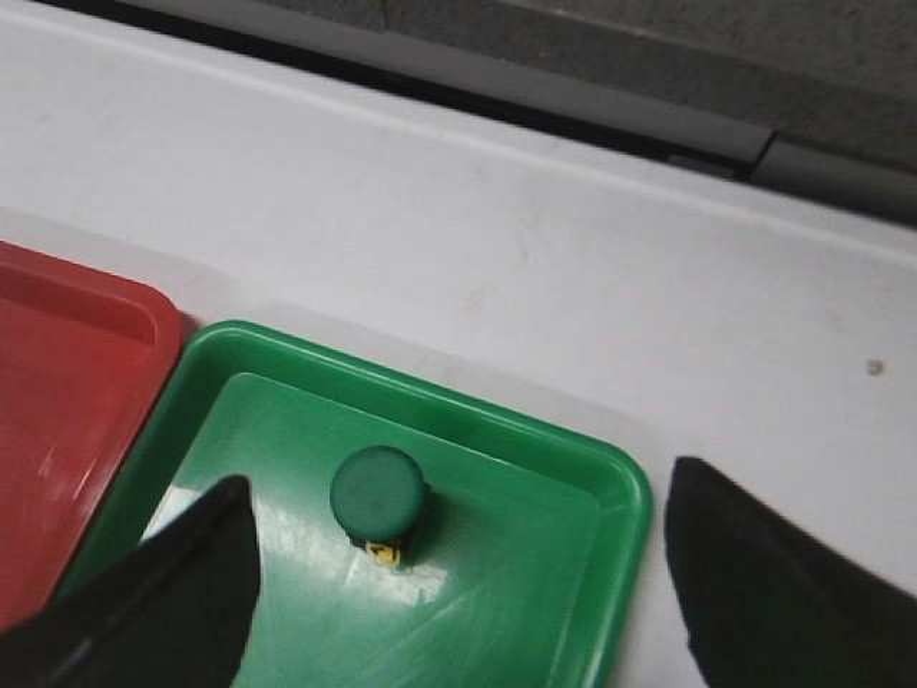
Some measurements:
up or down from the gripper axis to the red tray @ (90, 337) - Down
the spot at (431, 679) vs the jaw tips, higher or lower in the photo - Lower
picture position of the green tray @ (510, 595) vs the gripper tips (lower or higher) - Lower
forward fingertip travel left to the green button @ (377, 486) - 14.5 centimeters
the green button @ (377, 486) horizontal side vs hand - Left
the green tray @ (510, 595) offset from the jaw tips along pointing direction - 17.5 centimeters
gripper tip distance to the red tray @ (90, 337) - 34.8 centimeters
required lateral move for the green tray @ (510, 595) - Right
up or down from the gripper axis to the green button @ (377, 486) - Down
